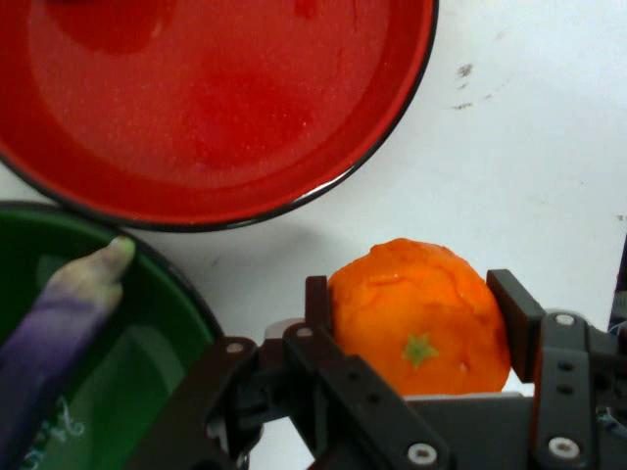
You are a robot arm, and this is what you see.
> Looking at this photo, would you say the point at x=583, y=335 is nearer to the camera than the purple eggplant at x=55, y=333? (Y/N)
Y
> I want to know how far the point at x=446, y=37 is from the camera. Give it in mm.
337mm
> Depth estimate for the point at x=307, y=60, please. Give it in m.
0.323m
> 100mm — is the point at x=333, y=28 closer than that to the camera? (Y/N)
N
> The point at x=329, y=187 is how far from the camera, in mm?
283mm
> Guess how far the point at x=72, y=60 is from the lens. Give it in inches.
12.4in
